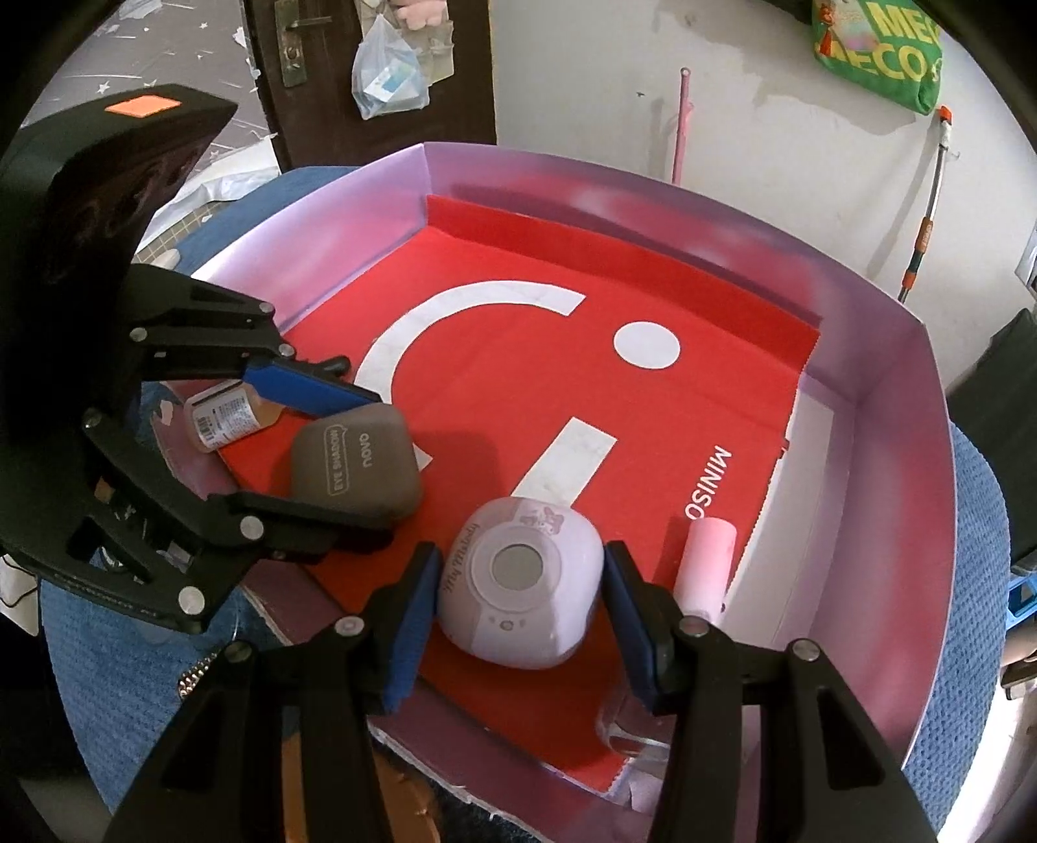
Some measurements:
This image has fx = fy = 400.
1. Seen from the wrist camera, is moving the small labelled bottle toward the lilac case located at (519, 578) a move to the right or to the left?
right
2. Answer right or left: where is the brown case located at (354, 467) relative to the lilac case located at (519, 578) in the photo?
left
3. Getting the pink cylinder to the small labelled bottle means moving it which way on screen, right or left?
left
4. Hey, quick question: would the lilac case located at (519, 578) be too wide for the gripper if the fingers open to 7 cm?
no
